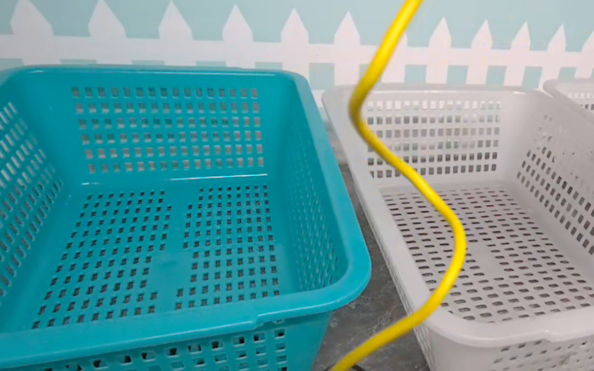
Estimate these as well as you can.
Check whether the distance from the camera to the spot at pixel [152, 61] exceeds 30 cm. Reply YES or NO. YES
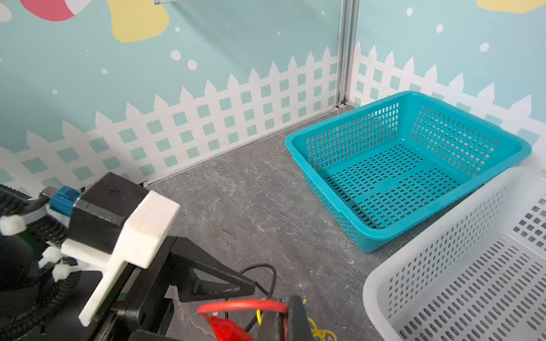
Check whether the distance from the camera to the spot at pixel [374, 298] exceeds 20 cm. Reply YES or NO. YES
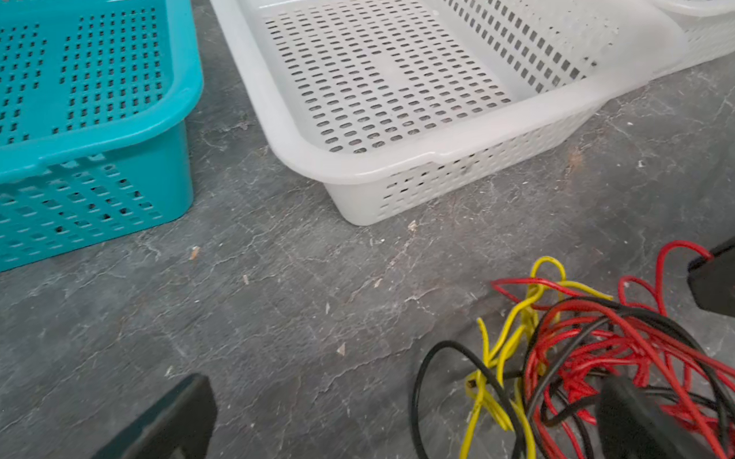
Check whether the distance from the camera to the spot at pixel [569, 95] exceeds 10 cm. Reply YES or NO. YES
